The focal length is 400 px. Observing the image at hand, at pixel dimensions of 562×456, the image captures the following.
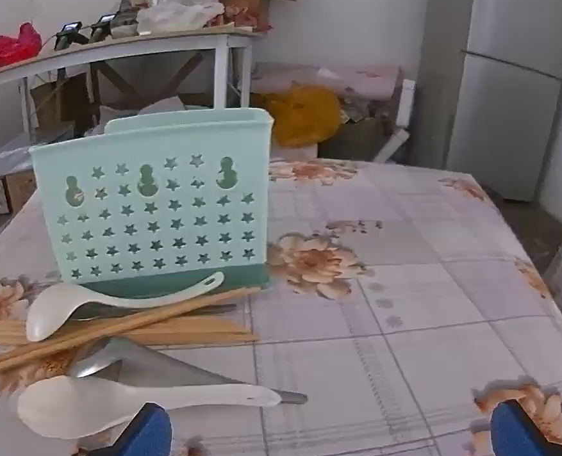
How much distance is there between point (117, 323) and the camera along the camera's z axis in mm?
320

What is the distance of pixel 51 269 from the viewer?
0.412 meters

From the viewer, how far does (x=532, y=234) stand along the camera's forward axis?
4.797ft

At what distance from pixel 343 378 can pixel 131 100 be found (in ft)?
6.344

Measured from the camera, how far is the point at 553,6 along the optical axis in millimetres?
1259

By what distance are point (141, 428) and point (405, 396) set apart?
0.722 ft

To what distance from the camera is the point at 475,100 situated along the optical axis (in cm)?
152.8

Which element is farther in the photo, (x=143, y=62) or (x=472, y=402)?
(x=143, y=62)

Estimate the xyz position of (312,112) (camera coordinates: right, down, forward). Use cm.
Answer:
(12.8, -52.1, 171.7)

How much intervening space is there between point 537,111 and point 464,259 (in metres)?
1.557

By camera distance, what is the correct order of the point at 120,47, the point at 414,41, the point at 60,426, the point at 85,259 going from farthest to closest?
1. the point at 414,41
2. the point at 120,47
3. the point at 85,259
4. the point at 60,426

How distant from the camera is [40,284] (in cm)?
38.5

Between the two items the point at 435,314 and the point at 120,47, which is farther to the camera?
the point at 120,47

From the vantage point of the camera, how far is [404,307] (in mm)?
349

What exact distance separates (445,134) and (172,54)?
1.418 metres

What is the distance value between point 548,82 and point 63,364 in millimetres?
1971

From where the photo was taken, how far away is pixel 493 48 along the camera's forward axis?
4.626 ft

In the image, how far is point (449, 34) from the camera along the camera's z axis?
157.6 centimetres

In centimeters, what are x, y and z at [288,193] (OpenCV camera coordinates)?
(1.0, -5.0, 57.2)

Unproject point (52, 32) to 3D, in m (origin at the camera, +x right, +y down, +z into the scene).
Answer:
(-1.431, -1.269, 1.928)

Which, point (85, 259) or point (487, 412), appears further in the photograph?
point (85, 259)

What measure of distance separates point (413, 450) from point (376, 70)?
77.99 inches

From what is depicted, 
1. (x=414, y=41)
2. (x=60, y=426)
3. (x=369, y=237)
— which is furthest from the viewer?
(x=414, y=41)
